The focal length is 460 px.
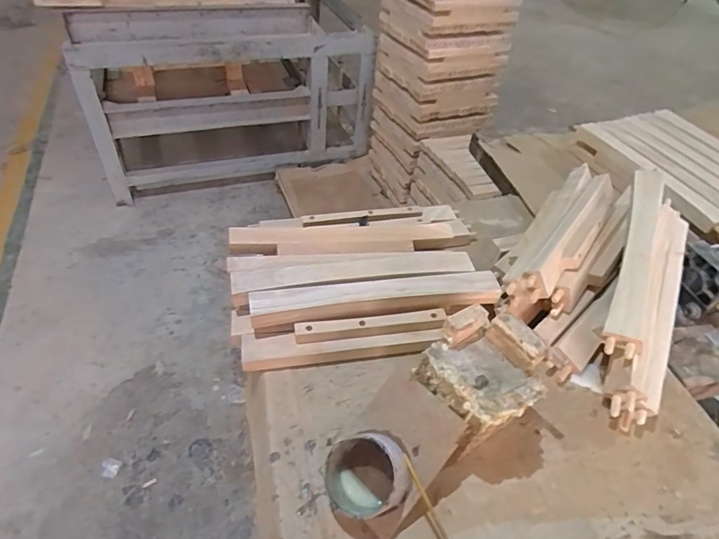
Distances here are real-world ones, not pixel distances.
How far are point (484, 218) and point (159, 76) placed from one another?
205.1 cm

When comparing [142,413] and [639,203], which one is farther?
[142,413]

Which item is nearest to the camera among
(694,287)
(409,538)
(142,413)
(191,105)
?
(409,538)

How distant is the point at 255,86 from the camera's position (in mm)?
2462

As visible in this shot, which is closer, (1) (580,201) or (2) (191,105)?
(1) (580,201)

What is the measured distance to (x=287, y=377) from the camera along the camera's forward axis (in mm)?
654

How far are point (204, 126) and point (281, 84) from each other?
0.502 metres

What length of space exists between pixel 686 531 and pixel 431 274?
44.1cm

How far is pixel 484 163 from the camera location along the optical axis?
1191 millimetres

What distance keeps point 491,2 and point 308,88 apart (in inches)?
36.04

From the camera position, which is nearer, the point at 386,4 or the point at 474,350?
the point at 474,350

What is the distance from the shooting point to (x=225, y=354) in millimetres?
1667

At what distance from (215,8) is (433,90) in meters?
1.009

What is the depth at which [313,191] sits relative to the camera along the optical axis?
230.9 centimetres

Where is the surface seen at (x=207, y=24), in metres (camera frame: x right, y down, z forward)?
(-0.640, -1.024, 1.897)

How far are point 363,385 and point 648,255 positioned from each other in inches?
18.98

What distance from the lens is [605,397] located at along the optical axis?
66.2cm

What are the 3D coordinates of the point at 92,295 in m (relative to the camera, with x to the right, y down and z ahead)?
(-1.109, 0.109, 1.867)

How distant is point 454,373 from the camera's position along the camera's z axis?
51.4 cm

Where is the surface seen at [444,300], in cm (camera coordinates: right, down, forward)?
(13.0, 4.8, 70.5)

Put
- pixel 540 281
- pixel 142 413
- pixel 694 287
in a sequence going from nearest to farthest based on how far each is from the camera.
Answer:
pixel 540 281, pixel 694 287, pixel 142 413

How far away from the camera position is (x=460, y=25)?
69.62 inches

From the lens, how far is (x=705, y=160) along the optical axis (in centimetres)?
105.1
